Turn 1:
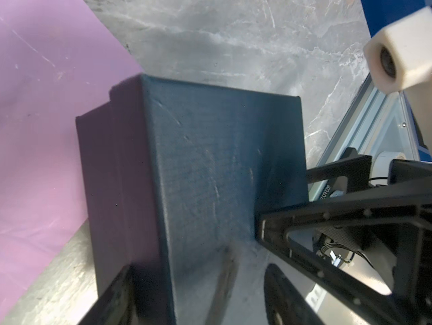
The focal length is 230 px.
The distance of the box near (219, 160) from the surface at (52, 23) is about 0.132 metres.
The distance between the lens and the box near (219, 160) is 0.100 metres.
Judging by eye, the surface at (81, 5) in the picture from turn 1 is 0.136 metres from the camera.
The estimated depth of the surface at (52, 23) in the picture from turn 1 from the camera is 0.129 metres.
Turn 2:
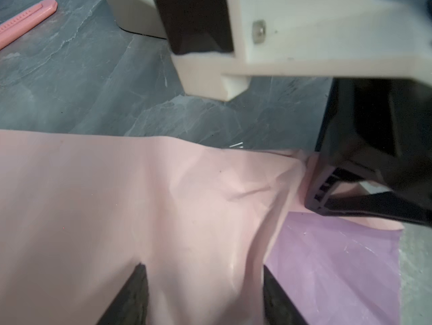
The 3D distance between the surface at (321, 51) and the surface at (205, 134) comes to 0.140 metres.
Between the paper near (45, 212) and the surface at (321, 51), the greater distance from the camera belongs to the paper near (45, 212).
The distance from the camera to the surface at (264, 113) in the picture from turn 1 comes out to 0.130 metres.
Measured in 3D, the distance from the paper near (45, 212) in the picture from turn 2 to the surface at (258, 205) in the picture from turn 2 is 0.104 metres.
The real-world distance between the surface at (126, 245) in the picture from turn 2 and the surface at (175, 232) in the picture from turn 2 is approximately 0.025 metres.
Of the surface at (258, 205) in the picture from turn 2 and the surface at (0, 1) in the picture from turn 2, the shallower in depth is the surface at (258, 205) in the picture from turn 2.
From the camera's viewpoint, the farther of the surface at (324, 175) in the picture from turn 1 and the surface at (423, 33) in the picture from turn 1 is the surface at (324, 175) in the picture from turn 1.
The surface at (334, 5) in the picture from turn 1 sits 0.303 metres from the camera.
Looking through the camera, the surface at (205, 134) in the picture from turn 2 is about 0.199 metres away.
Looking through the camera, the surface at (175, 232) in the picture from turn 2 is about 0.098 metres away.
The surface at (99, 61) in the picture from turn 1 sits 0.147 metres from the camera.
